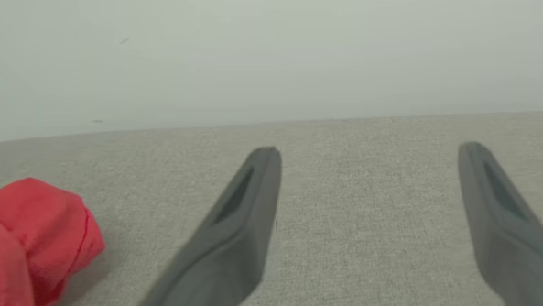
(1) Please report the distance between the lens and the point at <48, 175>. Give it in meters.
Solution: Approx. 0.410 meters
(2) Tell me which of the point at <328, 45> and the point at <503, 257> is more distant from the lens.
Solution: The point at <328, 45>
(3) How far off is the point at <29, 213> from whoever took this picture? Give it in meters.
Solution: Approx. 0.275 meters
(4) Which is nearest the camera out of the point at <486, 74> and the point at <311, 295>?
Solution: The point at <311, 295>
